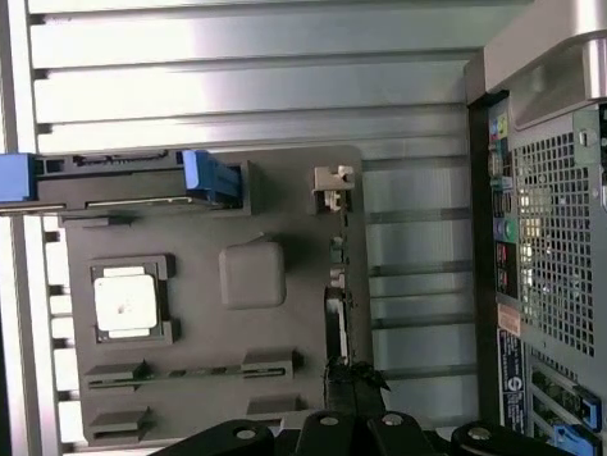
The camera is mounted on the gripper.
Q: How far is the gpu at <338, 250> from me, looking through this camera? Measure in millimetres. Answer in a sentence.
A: From the viewpoint of this photo, the gpu at <338, 250> is 314 mm away.
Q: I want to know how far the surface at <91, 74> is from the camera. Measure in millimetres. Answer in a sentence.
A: The camera is separated from the surface at <91, 74> by 381 mm.
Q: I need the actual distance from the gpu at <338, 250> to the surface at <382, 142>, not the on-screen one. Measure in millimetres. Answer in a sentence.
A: The segment joining the gpu at <338, 250> and the surface at <382, 142> has a length of 106 mm.
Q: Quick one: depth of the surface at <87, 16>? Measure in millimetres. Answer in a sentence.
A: Relative to the camera, the surface at <87, 16> sits at a depth of 378 mm.
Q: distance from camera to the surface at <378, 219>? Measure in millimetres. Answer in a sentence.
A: The camera is separated from the surface at <378, 219> by 378 mm.
